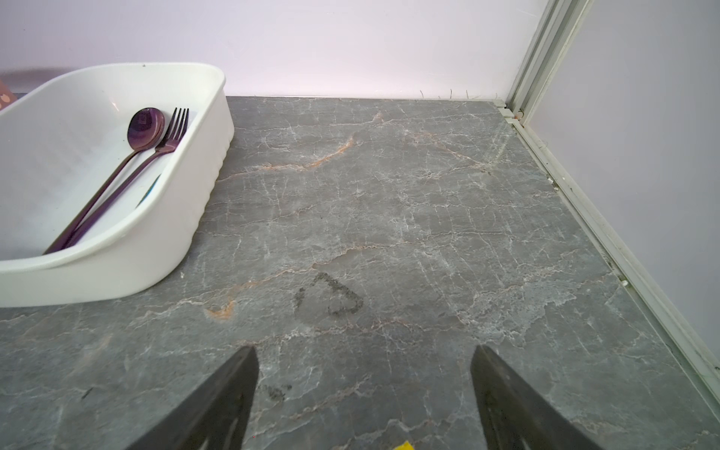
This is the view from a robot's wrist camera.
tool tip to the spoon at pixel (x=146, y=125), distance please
Looks like 338 mm.
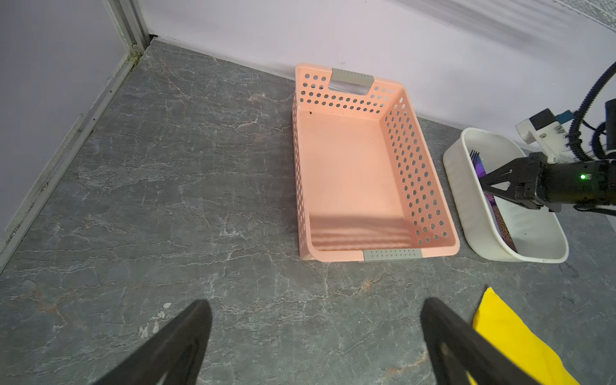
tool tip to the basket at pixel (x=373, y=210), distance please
Looks like 296 mm.
